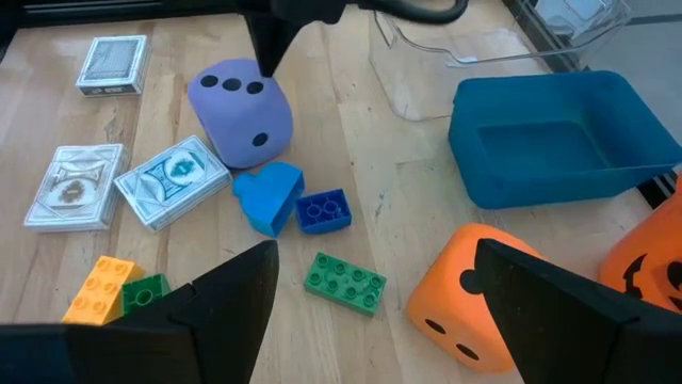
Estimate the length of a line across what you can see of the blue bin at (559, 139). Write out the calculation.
Real span ≈ 13.7 cm
Edges: (560, 74), (569, 201)
Apparent span = √((569 − 560)² + (201 − 74)²) = 127 px
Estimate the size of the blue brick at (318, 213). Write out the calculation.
Real span ≈ 4.9 cm
Edges: (297, 218), (348, 207)
Apparent span = √((348 − 297)² + (218 − 207)²) = 52 px
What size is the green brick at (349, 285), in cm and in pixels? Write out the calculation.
Real span ≈ 6.2 cm
Edges: (310, 270), (379, 297)
Apparent span = √((379 − 310)² + (297 − 270)²) = 74 px
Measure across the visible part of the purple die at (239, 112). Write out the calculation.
Real span ≈ 8.0 cm
Edges: (206, 130), (281, 91)
Apparent span = √((281 − 206)² + (130 − 91)²) = 85 px
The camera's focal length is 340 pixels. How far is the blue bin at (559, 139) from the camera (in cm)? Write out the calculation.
Distance from the camera = focal length × real span ÷ apparent span = 340 × 13.7 ÷ 127 = 36.7 cm
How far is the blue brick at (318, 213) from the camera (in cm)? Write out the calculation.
Distance from the camera = focal length × real span ÷ apparent span = 340 × 4.9 ÷ 52 = 32.0 cm
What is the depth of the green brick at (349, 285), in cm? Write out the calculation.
Distance from the camera = focal length × real span ÷ apparent span = 340 × 6.2 ÷ 74 = 28.5 cm
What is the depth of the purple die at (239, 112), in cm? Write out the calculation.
Distance from the camera = focal length × real span ÷ apparent span = 340 × 8.0 ÷ 85 = 32.0 cm
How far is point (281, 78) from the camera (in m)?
0.442
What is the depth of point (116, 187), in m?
0.339
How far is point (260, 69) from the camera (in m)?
0.308
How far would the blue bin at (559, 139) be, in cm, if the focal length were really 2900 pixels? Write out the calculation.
Distance from the camera = focal length × real span ÷ apparent span = 2900 × 13.7 ÷ 127 = 312.8 cm
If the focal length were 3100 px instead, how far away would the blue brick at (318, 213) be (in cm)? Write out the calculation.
Distance from the camera = focal length × real span ÷ apparent span = 3100 × 4.9 ÷ 52 = 292.1 cm
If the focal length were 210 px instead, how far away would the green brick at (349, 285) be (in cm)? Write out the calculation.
Distance from the camera = focal length × real span ÷ apparent span = 210 × 6.2 ÷ 74 = 17.6 cm
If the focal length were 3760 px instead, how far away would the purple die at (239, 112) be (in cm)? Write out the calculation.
Distance from the camera = focal length × real span ÷ apparent span = 3760 × 8.0 ÷ 85 = 353.9 cm
